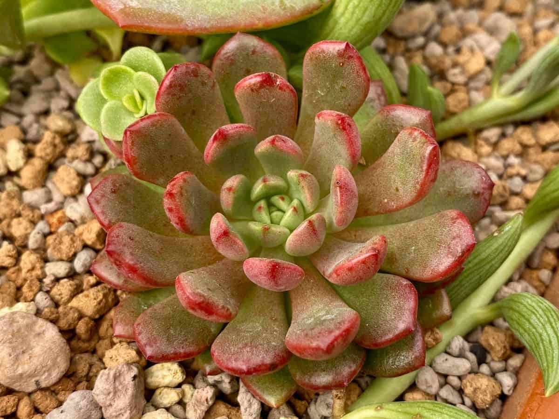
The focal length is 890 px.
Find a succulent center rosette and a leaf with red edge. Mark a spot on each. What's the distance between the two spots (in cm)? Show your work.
Succulent center rosette: at (283, 223), depth ≈ 17.9 cm
Leaf with red edge: at (445, 195), depth ≈ 18.1 cm
Difference in the image plane ≈ 3.4 cm
Depth difference = 18.1 − 17.9 = 0.2 cm
Distance = √(difference in the image plane² + depth difference²) = √(3.4² + 0.2²) = 3.4 cm
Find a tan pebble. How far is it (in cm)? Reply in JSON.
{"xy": [481, 389], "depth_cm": 18.2}
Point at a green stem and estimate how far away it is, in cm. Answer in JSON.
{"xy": [66, 23], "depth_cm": 20.3}
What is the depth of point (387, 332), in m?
0.165
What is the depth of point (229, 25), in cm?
18.4
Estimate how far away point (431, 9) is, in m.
0.239
